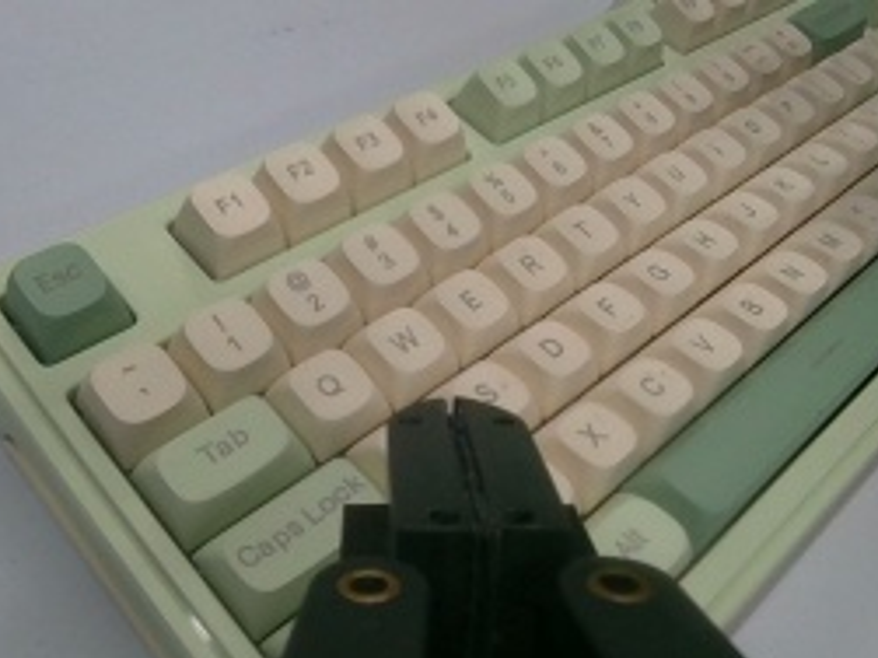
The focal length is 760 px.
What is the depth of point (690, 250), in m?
0.177
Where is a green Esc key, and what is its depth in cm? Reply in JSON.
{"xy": [64, 306], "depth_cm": 13.8}
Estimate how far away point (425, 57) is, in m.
0.270
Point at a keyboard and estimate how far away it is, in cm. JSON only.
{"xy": [683, 239], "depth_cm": 17.9}
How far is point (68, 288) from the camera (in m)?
0.140
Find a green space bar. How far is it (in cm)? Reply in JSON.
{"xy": [708, 474], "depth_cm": 14.3}
